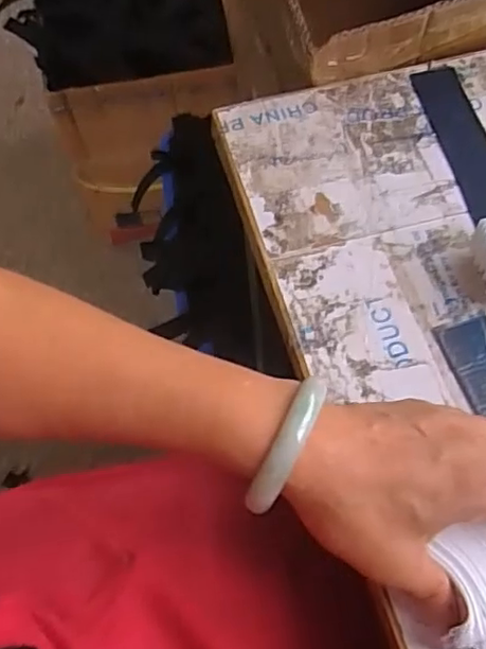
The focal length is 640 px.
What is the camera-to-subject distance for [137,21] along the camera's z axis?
44.00 inches

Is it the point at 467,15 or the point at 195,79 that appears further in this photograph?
the point at 195,79

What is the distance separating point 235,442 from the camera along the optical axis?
28.7cm

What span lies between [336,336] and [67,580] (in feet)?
0.70

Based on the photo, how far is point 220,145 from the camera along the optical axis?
0.51 metres

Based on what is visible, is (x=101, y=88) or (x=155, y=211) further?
(x=155, y=211)

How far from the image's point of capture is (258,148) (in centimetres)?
49.8

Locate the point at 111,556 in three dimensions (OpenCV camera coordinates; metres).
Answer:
(-0.074, 0.132, 0.373)

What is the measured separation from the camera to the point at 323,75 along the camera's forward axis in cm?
51.8

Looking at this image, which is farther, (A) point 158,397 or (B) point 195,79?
(B) point 195,79

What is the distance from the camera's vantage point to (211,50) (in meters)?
1.04

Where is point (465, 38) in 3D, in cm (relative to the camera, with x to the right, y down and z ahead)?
(18.6, -23.8, 52.4)

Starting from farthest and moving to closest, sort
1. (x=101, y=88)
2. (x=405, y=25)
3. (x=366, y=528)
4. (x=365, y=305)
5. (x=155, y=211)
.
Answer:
(x=155, y=211) > (x=101, y=88) > (x=405, y=25) > (x=365, y=305) > (x=366, y=528)

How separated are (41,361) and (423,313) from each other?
248mm

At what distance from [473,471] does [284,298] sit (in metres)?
0.18

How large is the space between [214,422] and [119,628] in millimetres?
142

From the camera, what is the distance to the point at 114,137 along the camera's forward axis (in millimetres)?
1135

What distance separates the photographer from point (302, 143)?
0.50 metres

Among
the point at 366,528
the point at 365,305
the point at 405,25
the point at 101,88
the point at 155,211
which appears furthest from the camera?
the point at 155,211

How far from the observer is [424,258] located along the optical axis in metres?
0.44

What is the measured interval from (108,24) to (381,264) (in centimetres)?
88.6

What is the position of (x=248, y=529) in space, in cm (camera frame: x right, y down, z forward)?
(0.4, 12.4, 39.0)
